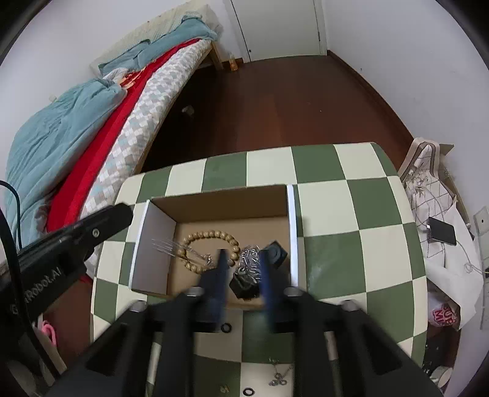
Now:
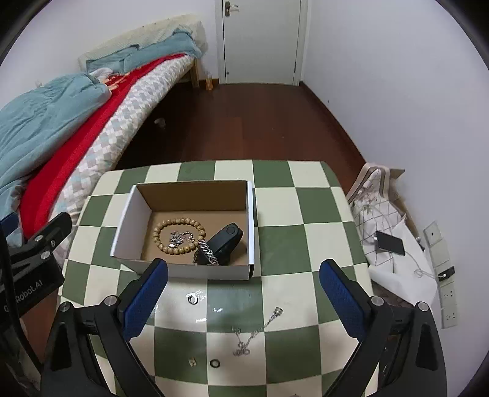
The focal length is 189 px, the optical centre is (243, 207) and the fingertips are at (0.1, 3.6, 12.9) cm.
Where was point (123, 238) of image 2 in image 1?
[141, 265]
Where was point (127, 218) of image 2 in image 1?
[143, 242]
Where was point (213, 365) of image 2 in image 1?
[246, 393]
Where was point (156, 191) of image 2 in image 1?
[177, 203]
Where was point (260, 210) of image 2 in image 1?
[305, 215]
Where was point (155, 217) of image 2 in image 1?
[180, 230]
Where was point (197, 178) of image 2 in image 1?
[225, 182]
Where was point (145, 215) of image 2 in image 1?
[168, 229]
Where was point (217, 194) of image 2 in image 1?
[250, 202]
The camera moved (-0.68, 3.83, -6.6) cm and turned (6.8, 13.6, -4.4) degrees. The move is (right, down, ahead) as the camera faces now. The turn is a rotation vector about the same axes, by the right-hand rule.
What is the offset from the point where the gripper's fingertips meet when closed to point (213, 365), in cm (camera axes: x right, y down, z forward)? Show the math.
Same point in image 1: (246, 393)
Lens distortion: too large to triangulate
Estimated depth ≈ 18.0 cm
Right of the camera ≈ -3.9 cm
Down from the camera ≈ 20.7 cm
Offset = (right, down, depth) − fingertips = (-3.9, 20.7, 18.0) − (0.1, 3.6, 12.9) = (-4.0, 17.1, 5.1) cm
Between the fingers? no
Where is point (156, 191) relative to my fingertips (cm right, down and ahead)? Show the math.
Same point in image 1: (177, 203)
Lens distortion: too large to triangulate
Estimated depth ≈ 27.4 cm
Right of the camera ≈ -13.6 cm
Down from the camera ≈ -2.5 cm
Offset = (right, down, depth) − fingertips = (-13.6, -2.5, 27.4) − (0.1, 3.6, 12.9) = (-13.7, -6.1, 14.5) cm
Between the fingers? no
